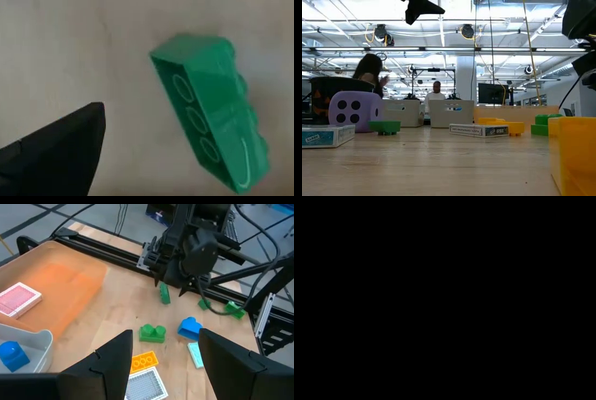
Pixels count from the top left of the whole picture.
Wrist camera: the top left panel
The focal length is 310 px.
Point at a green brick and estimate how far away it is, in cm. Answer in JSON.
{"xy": [212, 109], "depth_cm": 11.8}
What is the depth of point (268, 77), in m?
0.14
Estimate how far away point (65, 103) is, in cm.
15.7
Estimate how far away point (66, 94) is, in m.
0.15
